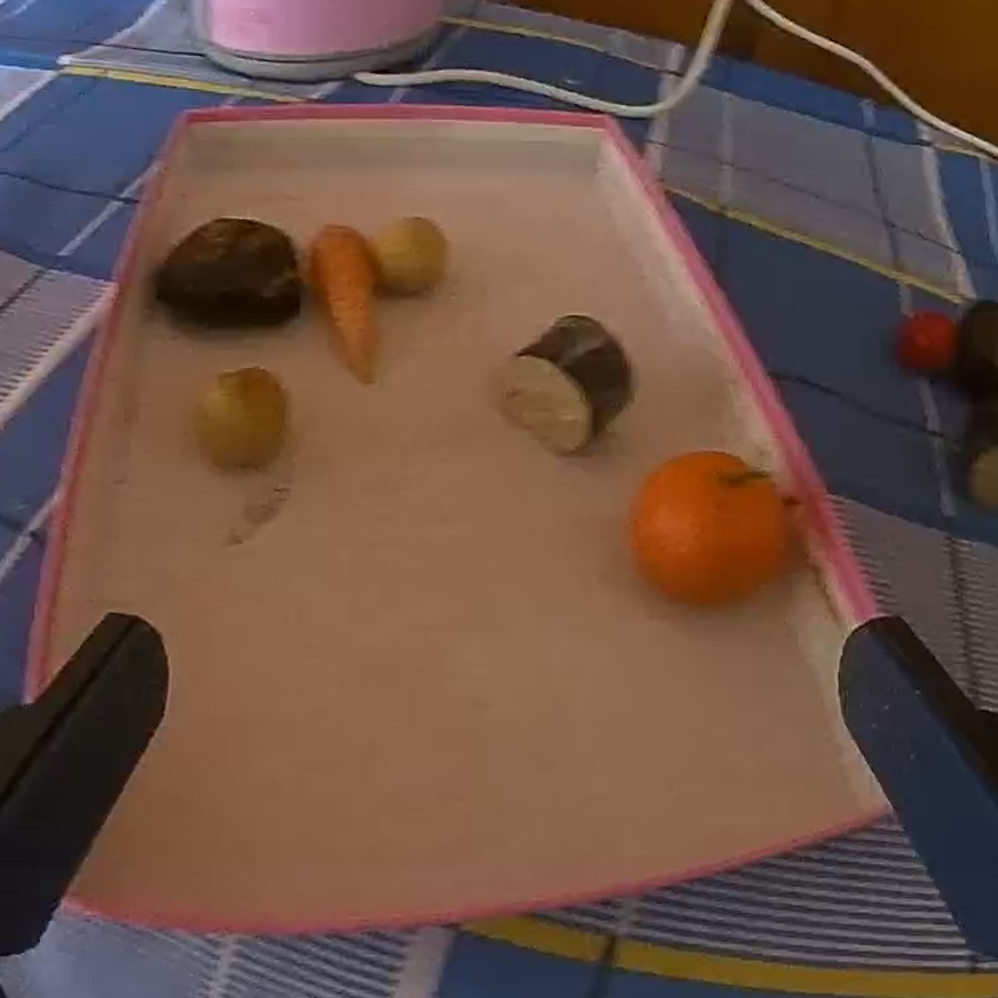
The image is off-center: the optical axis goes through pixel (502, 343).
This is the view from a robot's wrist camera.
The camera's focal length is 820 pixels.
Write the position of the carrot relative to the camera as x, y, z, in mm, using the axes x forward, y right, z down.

(265, -52, -35)

